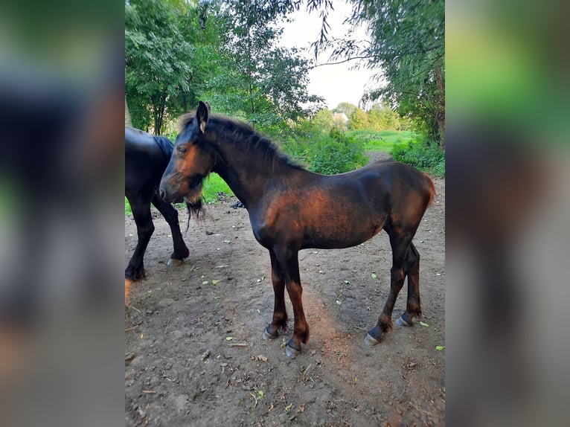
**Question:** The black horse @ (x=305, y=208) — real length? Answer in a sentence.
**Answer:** The length of the black horse @ (x=305, y=208) is about 1.52m.

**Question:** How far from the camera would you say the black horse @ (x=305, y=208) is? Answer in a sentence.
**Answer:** From the lens, the black horse @ (x=305, y=208) is about 1.69m away.

